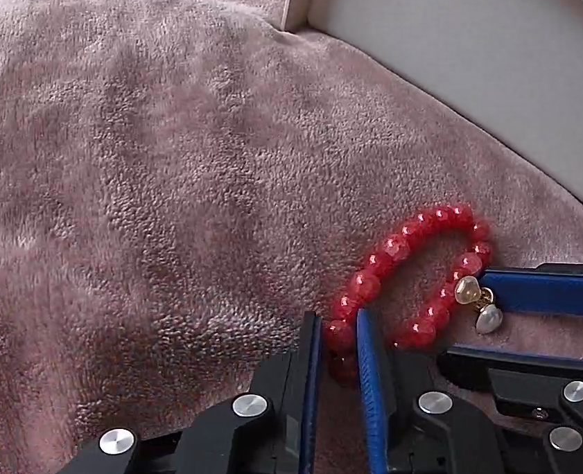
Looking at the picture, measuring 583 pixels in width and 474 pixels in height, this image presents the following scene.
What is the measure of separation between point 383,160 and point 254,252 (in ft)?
0.227

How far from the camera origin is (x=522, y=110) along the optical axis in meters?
0.182

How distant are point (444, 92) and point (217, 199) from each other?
0.140 metres

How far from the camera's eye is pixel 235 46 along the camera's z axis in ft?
0.588

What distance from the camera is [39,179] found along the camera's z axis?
118mm

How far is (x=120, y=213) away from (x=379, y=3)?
16.2 centimetres

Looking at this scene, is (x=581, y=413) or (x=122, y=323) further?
(x=122, y=323)

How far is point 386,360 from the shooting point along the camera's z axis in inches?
3.81

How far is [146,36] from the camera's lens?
16.6 cm

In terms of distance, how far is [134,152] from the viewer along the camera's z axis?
0.134 metres

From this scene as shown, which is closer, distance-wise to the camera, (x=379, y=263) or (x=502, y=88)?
(x=379, y=263)

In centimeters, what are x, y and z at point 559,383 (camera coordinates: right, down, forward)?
(7.4, 4.2, 9.7)

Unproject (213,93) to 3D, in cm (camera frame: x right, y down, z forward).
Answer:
(-3.1, -5.5, 15.7)

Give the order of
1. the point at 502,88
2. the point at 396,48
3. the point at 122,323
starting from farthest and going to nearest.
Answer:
1. the point at 396,48
2. the point at 502,88
3. the point at 122,323

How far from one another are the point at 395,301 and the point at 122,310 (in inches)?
3.28

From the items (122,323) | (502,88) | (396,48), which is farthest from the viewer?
(396,48)

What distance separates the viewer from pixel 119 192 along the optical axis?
12.4 cm

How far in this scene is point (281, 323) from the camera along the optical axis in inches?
4.68

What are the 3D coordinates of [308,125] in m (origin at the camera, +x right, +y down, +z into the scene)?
(0.006, -0.043, 0.161)

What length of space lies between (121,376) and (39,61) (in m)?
0.130

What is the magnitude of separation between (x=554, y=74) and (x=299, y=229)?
0.137 metres

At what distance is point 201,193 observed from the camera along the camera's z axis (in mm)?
133

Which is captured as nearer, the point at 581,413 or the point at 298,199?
the point at 581,413
